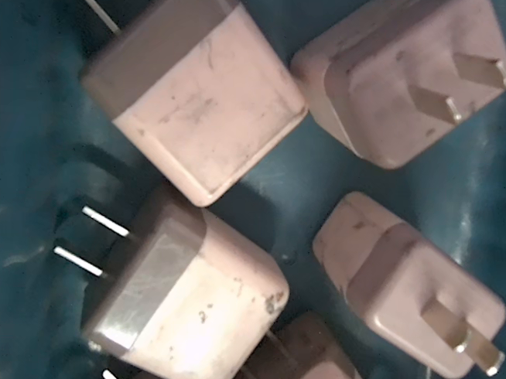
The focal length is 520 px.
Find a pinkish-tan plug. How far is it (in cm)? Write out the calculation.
Pixel: (430, 309)
Opposite edges: (325, 223), (500, 365)
Span in pixels = sqrt((500 - 325)**2 + (365 - 223)**2) = 225 px
True span ~ 5.9 cm
Distance from the camera = focal length * true span / span in pixels = 520 * 5.9 / 225 = 13.6 cm
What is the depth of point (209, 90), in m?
0.12
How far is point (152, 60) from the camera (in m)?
0.12
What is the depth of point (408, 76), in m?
0.12
